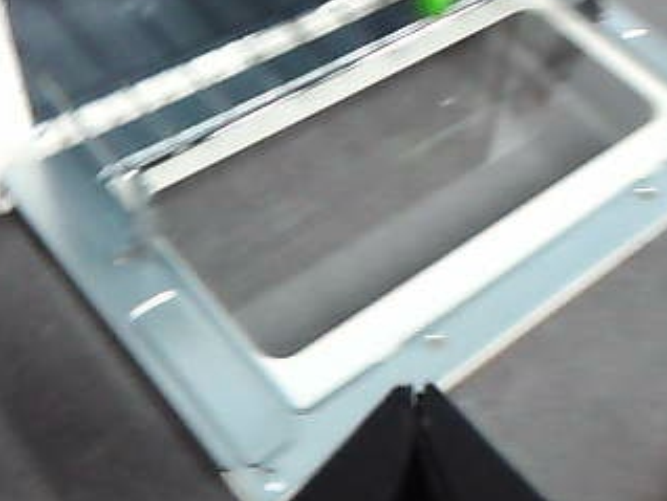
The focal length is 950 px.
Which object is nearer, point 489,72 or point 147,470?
point 147,470

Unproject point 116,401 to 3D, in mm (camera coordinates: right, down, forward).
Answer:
(-81, 57, 368)

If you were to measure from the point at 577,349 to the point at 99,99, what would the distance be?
218mm

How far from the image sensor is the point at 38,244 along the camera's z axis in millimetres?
404

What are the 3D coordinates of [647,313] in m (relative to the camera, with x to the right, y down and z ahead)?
(0.137, 0.028, 0.409)

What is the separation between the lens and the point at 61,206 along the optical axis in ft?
1.17

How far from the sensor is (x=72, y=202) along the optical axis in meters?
0.36

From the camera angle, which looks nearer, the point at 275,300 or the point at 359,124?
the point at 275,300

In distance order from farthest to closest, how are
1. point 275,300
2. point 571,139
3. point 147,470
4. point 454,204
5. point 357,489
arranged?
point 571,139 > point 454,204 > point 275,300 > point 147,470 > point 357,489

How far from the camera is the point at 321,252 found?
41.3 centimetres

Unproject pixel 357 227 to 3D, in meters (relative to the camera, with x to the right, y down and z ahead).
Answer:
(0.011, -0.010, 0.421)

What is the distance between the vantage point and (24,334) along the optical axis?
380mm

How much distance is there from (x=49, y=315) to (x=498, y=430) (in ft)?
0.59

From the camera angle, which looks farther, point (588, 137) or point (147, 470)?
point (588, 137)

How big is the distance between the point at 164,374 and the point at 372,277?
116 mm

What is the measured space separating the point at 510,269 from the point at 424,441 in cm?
25.1

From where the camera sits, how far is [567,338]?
39.6cm

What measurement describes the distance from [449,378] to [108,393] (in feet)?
0.43

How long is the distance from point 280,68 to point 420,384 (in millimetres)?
169

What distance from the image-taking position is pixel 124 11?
0.45m

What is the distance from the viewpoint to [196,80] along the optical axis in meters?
0.39

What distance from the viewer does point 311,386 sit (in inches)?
12.60

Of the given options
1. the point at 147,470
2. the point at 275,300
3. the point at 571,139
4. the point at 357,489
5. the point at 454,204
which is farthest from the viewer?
the point at 571,139
